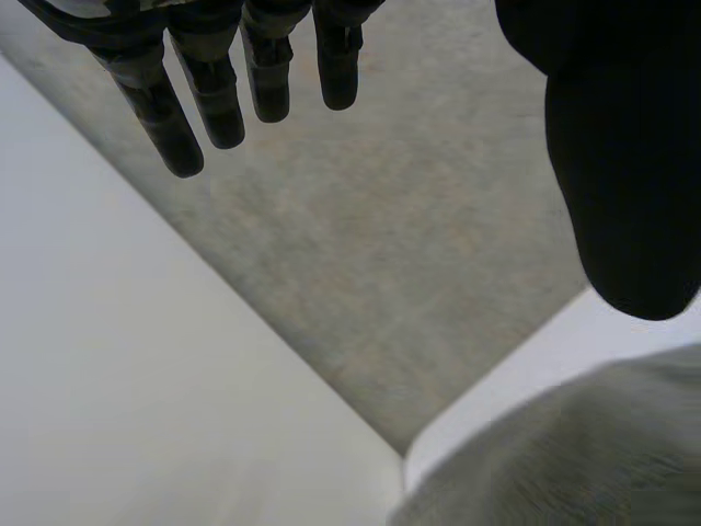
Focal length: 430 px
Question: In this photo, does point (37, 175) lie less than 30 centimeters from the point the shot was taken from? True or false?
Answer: false

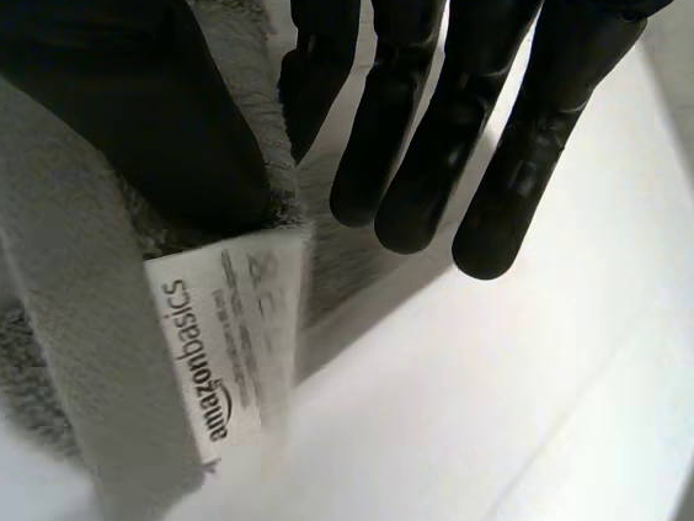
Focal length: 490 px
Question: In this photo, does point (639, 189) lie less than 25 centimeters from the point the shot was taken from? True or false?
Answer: false

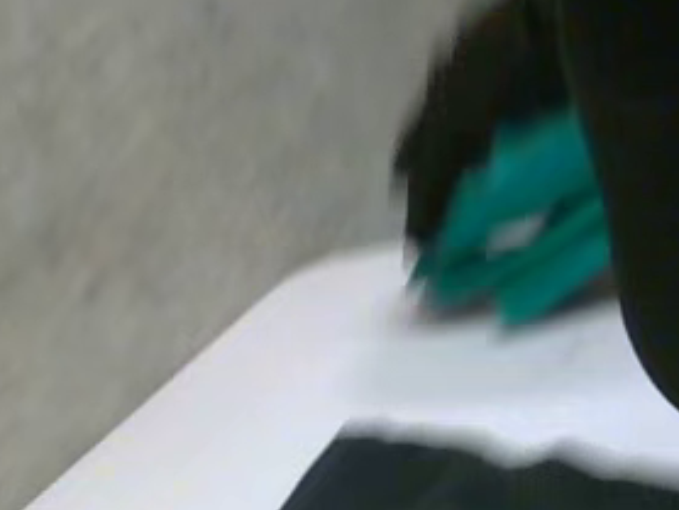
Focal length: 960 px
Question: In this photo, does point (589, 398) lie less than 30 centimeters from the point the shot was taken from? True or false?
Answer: false

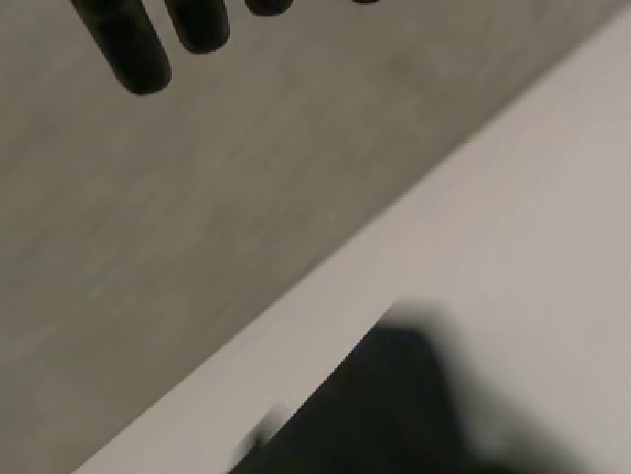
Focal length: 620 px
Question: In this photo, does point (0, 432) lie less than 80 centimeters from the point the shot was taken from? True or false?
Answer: true

